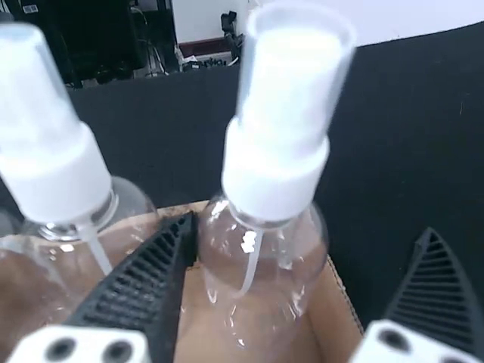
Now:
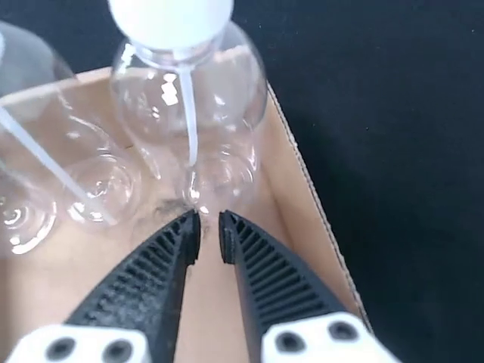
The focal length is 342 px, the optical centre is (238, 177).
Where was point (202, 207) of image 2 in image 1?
[240, 339]
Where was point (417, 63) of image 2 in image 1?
[439, 210]
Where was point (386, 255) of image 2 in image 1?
out of view
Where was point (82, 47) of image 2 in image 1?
[140, 178]
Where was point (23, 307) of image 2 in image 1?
out of view
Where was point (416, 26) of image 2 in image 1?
[433, 178]
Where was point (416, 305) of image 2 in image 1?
out of view
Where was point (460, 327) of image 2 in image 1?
out of view
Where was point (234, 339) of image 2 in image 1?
out of view
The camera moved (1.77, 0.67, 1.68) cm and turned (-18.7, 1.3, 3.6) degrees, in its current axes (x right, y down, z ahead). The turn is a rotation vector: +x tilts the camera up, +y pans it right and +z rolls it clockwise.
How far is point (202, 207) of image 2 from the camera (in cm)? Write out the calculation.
Match in image 1: (240, 339)
Lens distortion: small
Without the rotation = (240, 339) rotated by (18.7, -1.3, -3.6) degrees = (238, 217)
Parallax in x = 238 - 202 = 36 px
Pixels from centre = 238 - 238 = 0 px
Depth = (focal length * move right - pixels from centre * move ahead) / parallax = (342 * 1.77 - 0 * 1.68) / 36 = (605.34 - 0) / 36 = 605.34 / 36 = 16.8 cm
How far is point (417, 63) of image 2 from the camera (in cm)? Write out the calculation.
Match in image 1: (439, 210)
Lens distortion: small
Without the rotation = (439, 210) rotated by (18.7, -1.3, -3.6) degrees = (432, 84)
Parallax in y = 84 - 63 = 21 px
Pixels from centre = 84 - 177 = -93 px
Depth = (focal length * move down - pixels from centre * move ahead) / parallax = (342 * 0.67 - (-93) * 1.68) / 21 = (229.14 - (-156.24)) / 21 = 385.38 / 21 = 18.4 cm
